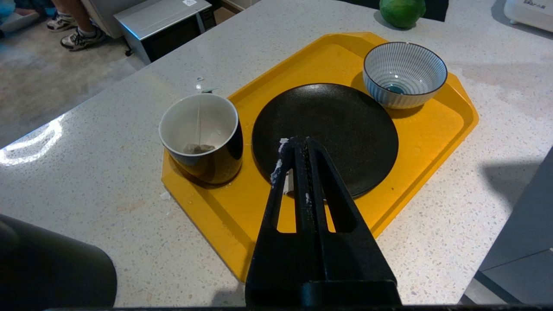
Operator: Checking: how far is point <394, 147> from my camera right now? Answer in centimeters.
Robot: Approximately 38.3 cm.
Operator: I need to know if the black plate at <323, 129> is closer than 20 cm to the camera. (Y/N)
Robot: N.
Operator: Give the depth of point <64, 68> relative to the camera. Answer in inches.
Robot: Approximately 73.1 in.
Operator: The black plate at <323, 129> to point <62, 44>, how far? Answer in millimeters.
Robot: Approximately 2269 mm.
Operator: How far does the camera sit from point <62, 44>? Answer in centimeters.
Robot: Approximately 191.6 cm.
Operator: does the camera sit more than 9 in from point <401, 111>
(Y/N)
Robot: Y.
